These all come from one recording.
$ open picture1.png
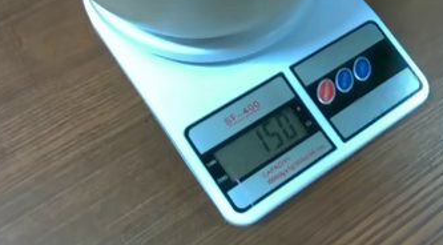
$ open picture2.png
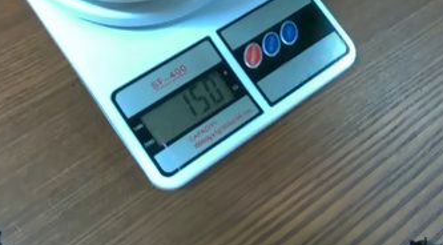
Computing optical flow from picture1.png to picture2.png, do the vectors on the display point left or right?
left
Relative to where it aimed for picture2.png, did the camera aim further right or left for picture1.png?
left
